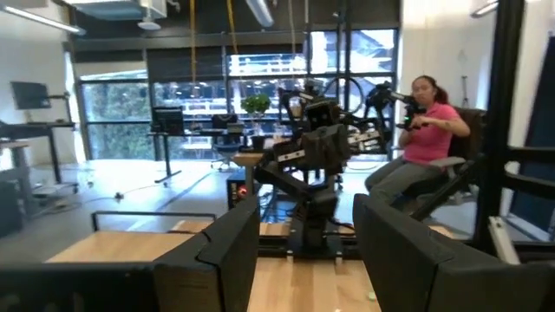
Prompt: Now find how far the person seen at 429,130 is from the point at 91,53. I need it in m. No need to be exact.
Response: 4.8

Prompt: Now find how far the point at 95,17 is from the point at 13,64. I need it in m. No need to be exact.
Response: 1.3

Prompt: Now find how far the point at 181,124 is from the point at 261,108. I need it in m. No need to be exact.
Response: 2.3

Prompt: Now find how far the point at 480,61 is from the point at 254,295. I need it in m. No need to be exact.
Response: 4.3

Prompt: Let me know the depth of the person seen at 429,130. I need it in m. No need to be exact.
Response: 1.9

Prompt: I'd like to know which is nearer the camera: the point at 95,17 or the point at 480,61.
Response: point at 480,61

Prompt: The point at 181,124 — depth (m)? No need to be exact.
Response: 4.0

